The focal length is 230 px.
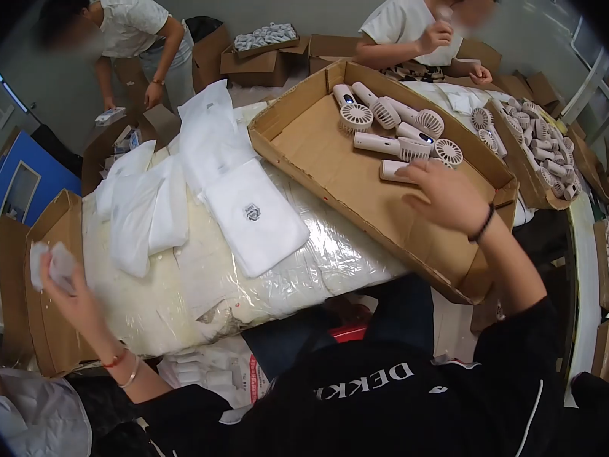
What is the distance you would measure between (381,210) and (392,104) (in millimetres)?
236

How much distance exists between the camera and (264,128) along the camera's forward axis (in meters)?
0.386

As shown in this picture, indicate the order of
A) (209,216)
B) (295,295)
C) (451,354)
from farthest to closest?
(451,354)
(209,216)
(295,295)

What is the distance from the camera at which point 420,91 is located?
19.24 inches

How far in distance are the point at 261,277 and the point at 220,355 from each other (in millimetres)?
797

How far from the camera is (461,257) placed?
340 mm

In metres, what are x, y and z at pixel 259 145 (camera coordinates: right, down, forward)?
(-0.075, -0.141, 0.371)

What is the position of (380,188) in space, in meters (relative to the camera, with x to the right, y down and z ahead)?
(0.132, -0.069, 0.387)

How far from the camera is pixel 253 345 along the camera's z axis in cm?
52.6

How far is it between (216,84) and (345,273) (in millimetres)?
482

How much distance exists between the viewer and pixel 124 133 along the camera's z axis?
0.932 m

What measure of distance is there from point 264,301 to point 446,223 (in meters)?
0.275

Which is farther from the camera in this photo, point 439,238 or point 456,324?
point 456,324

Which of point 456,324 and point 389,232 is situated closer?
point 389,232

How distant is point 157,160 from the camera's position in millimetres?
458

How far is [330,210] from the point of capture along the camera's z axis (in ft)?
1.250

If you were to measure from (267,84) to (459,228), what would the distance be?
1903 millimetres

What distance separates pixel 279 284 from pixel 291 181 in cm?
17.5

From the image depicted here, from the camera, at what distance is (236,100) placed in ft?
5.460

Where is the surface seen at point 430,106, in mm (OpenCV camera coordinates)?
(256, -252, 380)

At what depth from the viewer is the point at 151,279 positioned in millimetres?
352

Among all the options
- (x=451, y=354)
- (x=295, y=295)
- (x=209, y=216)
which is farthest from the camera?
(x=451, y=354)
